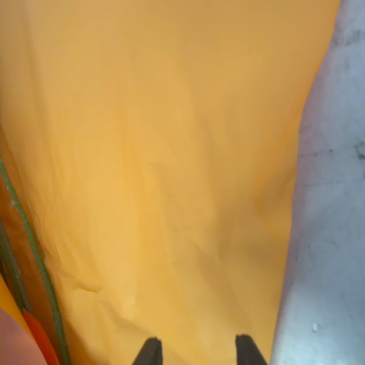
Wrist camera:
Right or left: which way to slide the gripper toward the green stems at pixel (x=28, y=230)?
Left, I think.
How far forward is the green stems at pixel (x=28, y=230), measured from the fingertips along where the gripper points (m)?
The green stems at pixel (x=28, y=230) is 0.149 metres ahead.
